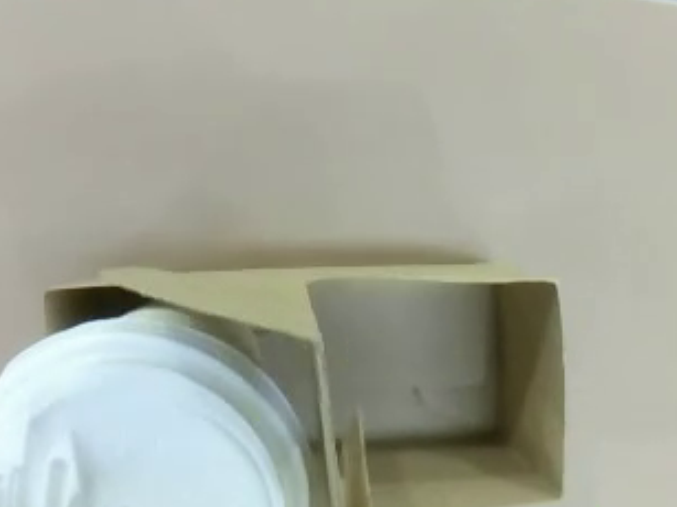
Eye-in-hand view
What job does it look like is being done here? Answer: It looks like a lidded cup is being put into or taken out of a cardboard holder.
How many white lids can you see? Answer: There is one white lid in view.
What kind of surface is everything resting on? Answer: It's a plain, smooth surface in a pale pinkish-beige colour.
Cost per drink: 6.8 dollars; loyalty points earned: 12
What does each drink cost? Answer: Each drink costs 6.8 dollars.
Under 70 centimetres from the camera, the carrier at (x=424, y=356)? Answer: Yes.
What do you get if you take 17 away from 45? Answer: Taking 17 away from 45 leaves 28.
Checking: how far is the spot at pixel (x=592, y=261) from the carrier at (x=424, y=356)? (in centimeters) Roughly is fine. Answer: 9 centimetres.
